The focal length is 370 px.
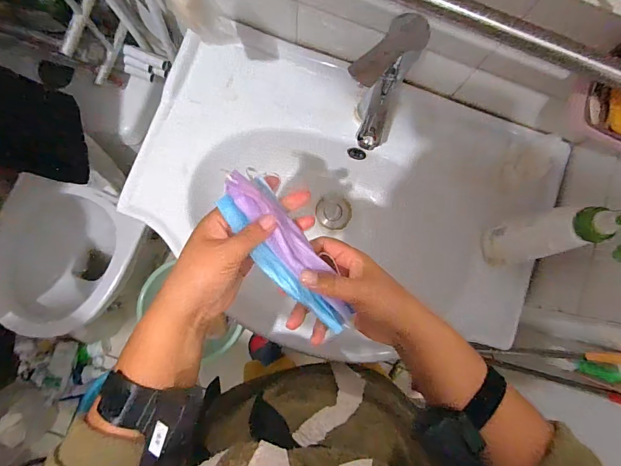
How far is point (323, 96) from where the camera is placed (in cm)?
59.4

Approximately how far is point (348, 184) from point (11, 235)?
0.947 m

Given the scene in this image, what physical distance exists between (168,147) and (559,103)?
0.554 m

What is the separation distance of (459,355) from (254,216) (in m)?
0.233

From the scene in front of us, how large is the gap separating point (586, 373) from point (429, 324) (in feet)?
2.263

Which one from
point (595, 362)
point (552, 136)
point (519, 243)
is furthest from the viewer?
point (595, 362)

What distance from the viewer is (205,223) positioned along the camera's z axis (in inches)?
13.46

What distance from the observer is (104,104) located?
775 mm

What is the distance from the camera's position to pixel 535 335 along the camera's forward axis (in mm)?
957

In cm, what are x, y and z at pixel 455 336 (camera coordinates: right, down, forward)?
(13.9, 9.9, 35.0)

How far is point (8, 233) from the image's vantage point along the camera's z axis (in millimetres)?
1000

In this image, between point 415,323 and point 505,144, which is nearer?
point 415,323

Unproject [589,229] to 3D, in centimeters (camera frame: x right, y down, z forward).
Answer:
(29.8, -0.4, 38.7)

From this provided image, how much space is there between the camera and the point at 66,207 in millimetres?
1128

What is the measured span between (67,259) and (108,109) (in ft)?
2.008

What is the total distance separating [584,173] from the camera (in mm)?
519

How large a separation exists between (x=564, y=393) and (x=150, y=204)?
881mm

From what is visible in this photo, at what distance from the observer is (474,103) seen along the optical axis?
1.796 ft

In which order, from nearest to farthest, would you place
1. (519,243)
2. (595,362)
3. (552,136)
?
(519,243), (552,136), (595,362)

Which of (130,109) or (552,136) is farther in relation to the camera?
(130,109)

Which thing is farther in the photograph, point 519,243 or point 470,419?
point 519,243

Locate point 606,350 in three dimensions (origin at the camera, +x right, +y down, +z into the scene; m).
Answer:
(0.614, 0.243, 0.753)

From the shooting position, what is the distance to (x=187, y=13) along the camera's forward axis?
362 mm
